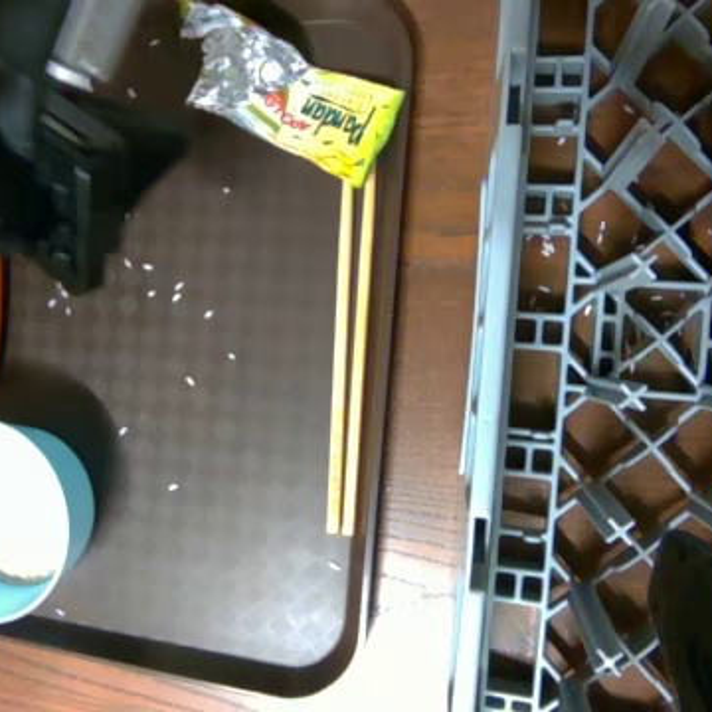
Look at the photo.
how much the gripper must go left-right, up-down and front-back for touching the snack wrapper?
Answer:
Left: 0.3 inches / up: 1.8 inches / forward: 12.5 inches
